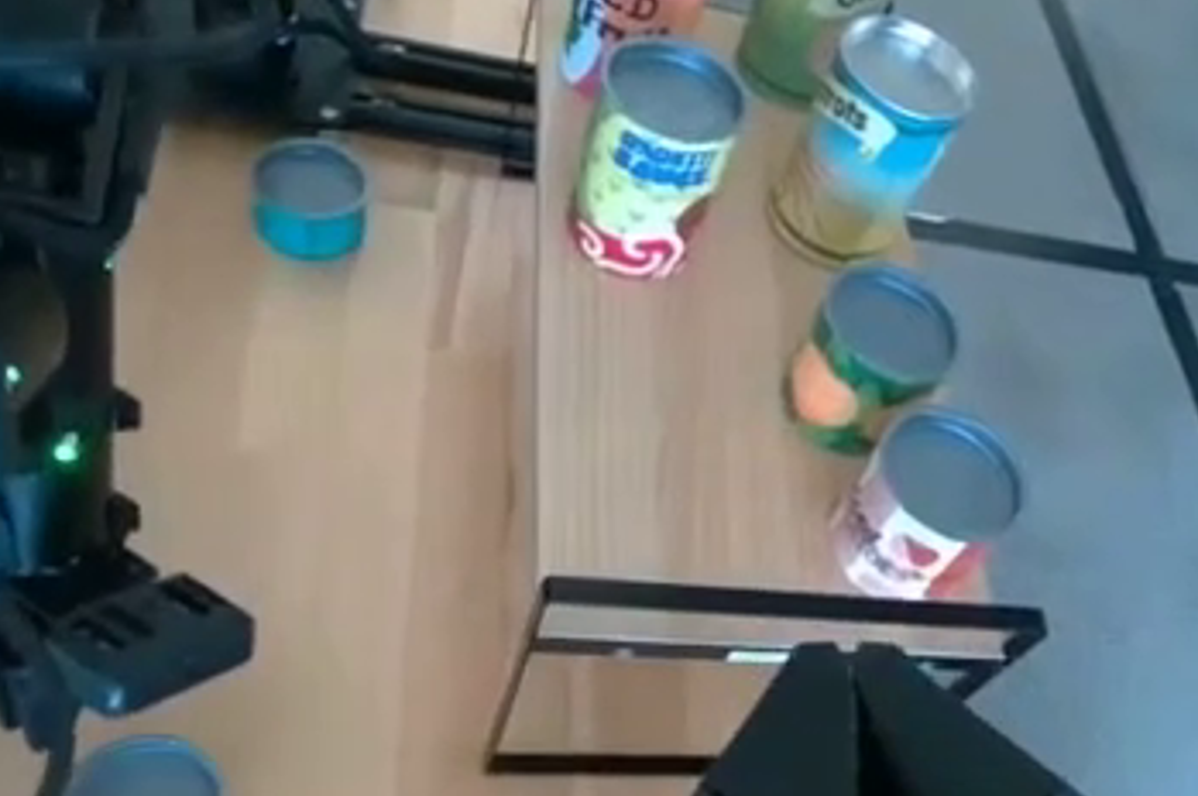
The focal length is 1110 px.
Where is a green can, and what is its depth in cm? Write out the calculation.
Pixel: (870, 361)
Edges: (831, 446), (917, 274)
Span in pixels = sqrt((917 - 831)^2 + (446 - 274)^2) = 192 px
Physical span ≈ 8.4 cm
Depth = focal length * physical span / span in pixels = 1110 * 8.4 / 192 = 48.6 cm
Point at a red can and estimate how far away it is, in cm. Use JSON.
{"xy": [657, 1], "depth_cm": 52.8}
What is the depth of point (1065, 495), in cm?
193.5
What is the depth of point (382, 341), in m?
0.632
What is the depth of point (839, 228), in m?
0.538
